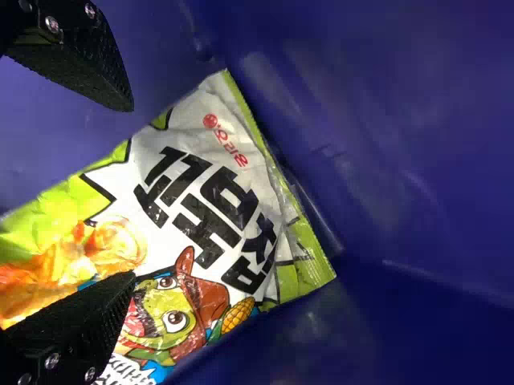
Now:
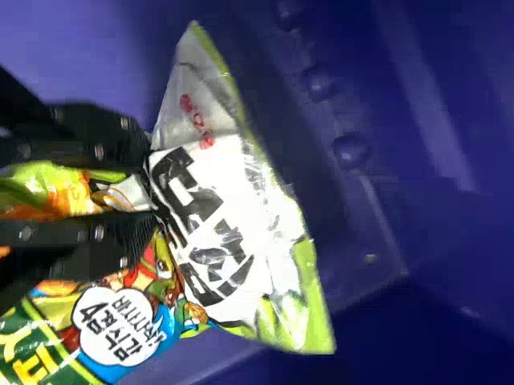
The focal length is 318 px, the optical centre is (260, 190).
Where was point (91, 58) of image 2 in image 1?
[21, 106]
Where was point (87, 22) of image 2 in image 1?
[16, 77]
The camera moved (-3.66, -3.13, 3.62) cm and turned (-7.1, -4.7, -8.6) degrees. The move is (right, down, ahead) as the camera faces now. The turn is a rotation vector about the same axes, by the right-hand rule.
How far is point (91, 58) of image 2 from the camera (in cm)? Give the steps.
Same point in image 1: (21, 106)
Lens distortion: small
Corrected for the turn = (21, 106) rotated by (7.1, 4.7, 8.6) degrees = (67, 35)
Parallax in x = 67 − 91 = -24 px
Pixels from centre = 67 − 260 = -193 px
Depth = (focal length × move right − pixels from centre × move ahead) / parallax = (318 × (-3.66) − (-193) × 3.62) / (-24) = (-1163.88 − (-698.66)) / (-24) = -465.22 / (-24) = 19.4 cm
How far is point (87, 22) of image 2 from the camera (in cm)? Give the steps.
Same point in image 1: (16, 77)
Lens distortion: small
Corrected for the turn = (16, 77) rotated by (7.1, 4.7, 8.6) degrees = (64, 4)
Parallax in x = 64 − 87 = -23 px
Pixels from centre = 64 − 260 = -196 px
Depth = (focal length × move right − pixels from centre × move ahead) / parallax = (318 × (-3.66) − (-196) × 3.62) / (-23) = (-1163.88 − (-709.52)) / (-23) = -454.36 / (-23) = 19.8 cm
